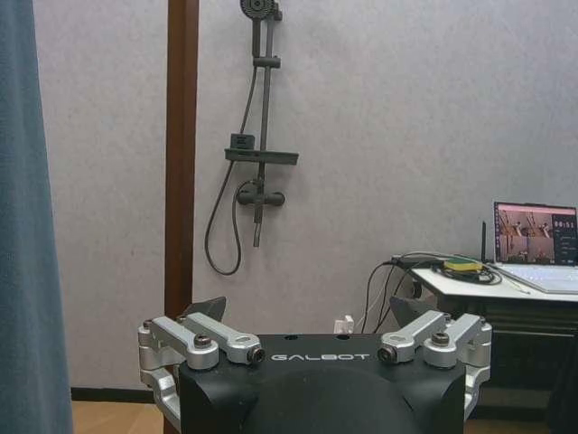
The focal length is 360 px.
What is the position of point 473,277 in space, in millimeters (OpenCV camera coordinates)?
(592, 179, 1143)

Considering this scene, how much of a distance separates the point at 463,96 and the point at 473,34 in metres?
0.241

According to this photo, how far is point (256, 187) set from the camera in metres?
1.427

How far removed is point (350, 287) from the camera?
1.534 meters

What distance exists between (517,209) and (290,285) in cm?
93.5

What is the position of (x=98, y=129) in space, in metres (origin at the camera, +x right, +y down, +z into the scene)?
(-0.777, -0.373, 1.432)

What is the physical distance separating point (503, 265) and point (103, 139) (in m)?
1.619

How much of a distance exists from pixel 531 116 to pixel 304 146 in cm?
94.8

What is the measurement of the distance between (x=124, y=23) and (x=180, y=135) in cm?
109.7

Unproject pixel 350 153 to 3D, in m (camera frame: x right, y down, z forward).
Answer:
(0.248, -0.281, 1.464)

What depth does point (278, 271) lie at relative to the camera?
1.518 m

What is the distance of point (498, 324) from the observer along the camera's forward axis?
3.479ft

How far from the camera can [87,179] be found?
4.771ft

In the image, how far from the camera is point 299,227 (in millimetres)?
1497

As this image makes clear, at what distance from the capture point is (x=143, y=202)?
1.470 metres

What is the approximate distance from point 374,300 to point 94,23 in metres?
1.595

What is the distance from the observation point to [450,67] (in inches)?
56.23

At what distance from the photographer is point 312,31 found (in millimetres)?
1402
